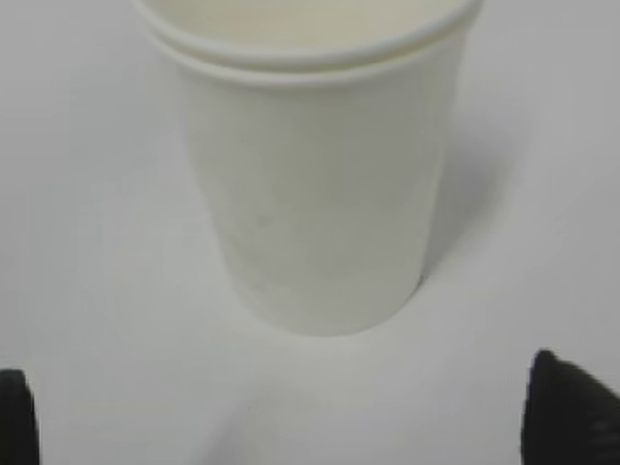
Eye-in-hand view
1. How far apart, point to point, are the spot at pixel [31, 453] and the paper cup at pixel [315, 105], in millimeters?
My estimate is 83 mm.
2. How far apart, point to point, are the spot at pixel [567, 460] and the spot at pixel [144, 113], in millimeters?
My estimate is 227 mm.
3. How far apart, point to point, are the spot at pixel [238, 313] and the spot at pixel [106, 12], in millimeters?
My estimate is 189 mm.
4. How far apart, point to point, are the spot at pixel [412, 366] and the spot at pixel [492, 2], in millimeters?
My estimate is 192 mm.
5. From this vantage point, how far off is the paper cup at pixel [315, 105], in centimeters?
16.3 cm or so.
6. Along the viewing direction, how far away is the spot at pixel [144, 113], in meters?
0.300 m or so.
